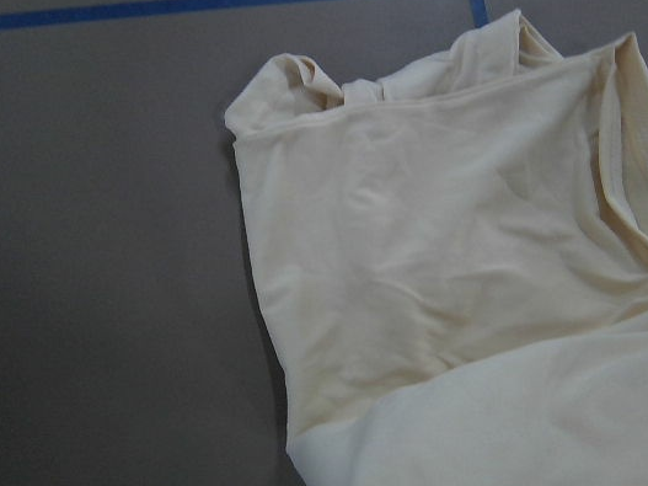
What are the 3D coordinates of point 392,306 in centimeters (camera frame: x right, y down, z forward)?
(4.1, 3.8, 34.0)

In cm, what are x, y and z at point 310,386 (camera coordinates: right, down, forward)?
(-0.8, 8.4, 33.0)

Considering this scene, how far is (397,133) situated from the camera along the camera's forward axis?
1.196 feet

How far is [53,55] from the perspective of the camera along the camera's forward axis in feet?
1.204

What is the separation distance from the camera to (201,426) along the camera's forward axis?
33.1 centimetres

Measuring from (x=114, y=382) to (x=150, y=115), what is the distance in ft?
0.535

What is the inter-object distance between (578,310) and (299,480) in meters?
0.199

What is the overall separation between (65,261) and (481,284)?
250 millimetres

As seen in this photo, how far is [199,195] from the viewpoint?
13.98 inches

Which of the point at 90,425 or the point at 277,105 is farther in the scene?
the point at 277,105

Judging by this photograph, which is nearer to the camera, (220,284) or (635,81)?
(220,284)

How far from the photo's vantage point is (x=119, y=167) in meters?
0.356

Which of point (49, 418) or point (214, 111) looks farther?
point (214, 111)

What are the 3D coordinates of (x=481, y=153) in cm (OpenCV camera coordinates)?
(10.0, -5.7, 36.4)

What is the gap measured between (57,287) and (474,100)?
281 mm

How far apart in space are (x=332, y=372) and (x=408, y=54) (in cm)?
21.1

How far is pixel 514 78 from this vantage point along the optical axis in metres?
0.372

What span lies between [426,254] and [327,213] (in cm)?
6.5

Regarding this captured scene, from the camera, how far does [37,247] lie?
1.133 feet

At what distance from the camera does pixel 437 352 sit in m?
0.340

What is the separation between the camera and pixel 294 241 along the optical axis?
349 mm
